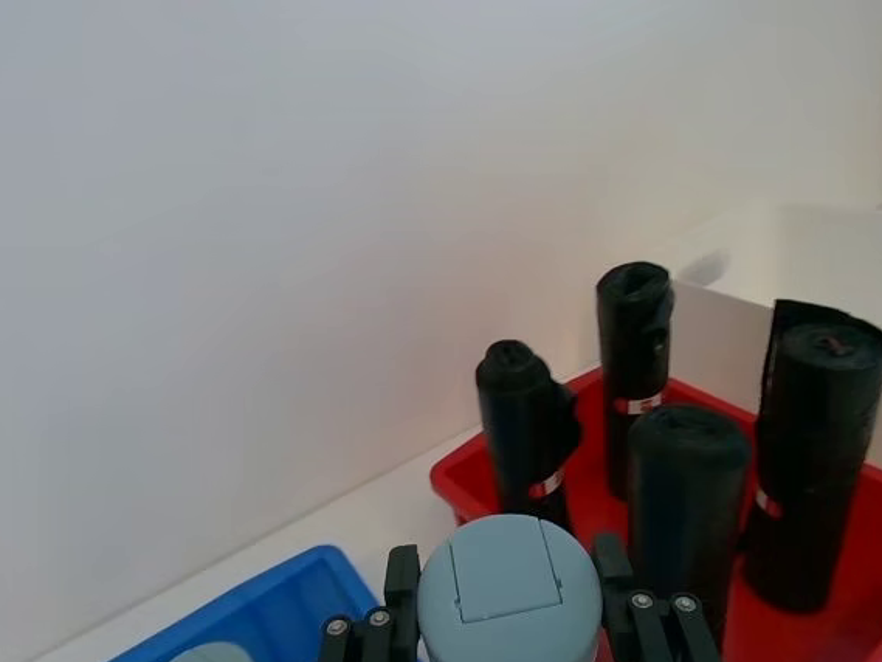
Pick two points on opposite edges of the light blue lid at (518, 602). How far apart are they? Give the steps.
Physical size ~ 5.0 cm
Endpoints: (419, 611), (601, 596)
Apparent size = sqrt((601 - 419)**2 + (611 - 596)**2) = 183 px
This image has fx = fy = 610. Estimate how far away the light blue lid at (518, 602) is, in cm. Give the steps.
Distance from the camera = focal length * physical size / apparent size = 610 * 5.0 / 183 = 16.7 cm
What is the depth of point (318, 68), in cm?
34.6
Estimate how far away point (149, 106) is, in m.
0.31
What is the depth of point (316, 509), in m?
0.46
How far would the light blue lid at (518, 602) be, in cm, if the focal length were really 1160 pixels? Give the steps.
Distance from the camera = focal length * physical size / apparent size = 1160 * 5.0 / 183 = 31.7 cm
